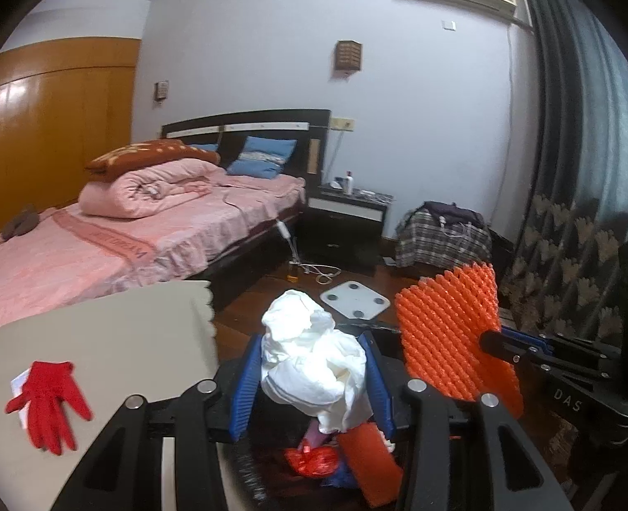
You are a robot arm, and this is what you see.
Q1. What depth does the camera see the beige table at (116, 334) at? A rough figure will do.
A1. I'd say 31 centimetres.

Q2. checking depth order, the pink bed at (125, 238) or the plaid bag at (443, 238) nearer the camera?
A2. Closer: the pink bed

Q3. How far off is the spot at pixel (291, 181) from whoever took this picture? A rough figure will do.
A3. 169 centimetres or so.

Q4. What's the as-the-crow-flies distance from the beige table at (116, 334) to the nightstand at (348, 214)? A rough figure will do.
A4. Approximately 133 centimetres.

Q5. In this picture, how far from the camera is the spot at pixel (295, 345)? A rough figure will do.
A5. 11 centimetres.

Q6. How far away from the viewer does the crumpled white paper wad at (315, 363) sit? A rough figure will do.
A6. The depth is 10 centimetres.

